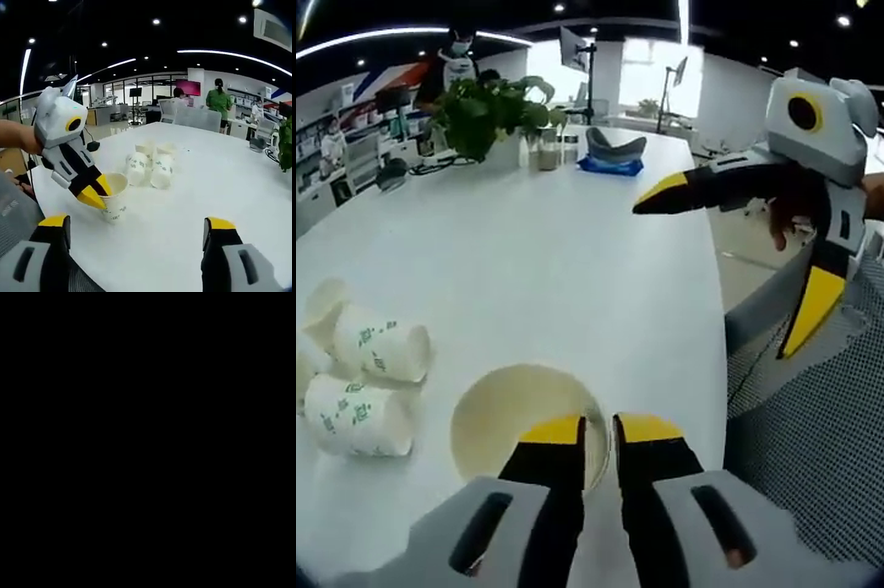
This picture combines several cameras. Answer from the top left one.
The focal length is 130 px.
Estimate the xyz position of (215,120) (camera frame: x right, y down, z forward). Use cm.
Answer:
(63.1, -24.0, 103.7)

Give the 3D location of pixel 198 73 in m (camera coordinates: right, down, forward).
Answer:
(2.177, -3.023, 4.373)

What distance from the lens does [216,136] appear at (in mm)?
930

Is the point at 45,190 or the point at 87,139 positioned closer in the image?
the point at 45,190

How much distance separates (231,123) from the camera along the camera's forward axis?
2.224m

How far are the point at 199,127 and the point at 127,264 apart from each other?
46.12 inches

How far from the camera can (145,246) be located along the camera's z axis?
180 mm

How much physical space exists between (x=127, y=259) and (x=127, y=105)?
5.613m

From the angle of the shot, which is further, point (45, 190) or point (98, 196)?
point (45, 190)

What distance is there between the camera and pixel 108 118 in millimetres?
5196

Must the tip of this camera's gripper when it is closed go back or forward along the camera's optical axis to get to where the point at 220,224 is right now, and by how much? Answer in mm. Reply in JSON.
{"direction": "back", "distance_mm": 47}

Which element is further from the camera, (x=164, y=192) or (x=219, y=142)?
(x=219, y=142)

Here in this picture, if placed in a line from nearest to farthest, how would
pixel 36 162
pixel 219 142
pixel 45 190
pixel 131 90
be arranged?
1. pixel 45 190
2. pixel 219 142
3. pixel 36 162
4. pixel 131 90

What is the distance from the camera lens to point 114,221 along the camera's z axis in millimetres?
224

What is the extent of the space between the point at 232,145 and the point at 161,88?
544.9 cm

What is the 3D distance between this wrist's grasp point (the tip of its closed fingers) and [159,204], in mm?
185

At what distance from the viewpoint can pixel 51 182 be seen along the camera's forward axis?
1.122 feet

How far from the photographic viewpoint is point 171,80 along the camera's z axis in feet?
17.340

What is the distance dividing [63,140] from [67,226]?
14.0 centimetres

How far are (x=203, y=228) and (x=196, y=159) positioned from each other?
0.345 metres

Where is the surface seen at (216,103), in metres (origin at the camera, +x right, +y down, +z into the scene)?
(1.328, -0.827, 2.067)

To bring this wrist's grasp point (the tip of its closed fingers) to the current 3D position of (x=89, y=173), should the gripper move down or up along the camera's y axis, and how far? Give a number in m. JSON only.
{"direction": "up", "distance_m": 0.022}

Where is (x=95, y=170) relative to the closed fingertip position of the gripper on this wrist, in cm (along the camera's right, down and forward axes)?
(-8.7, -2.5, 8.3)

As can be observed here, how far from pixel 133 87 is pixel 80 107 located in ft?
20.149

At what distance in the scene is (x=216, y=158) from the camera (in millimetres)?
546

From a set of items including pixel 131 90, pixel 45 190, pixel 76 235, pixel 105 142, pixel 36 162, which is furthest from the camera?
pixel 131 90

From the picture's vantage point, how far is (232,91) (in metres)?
3.868
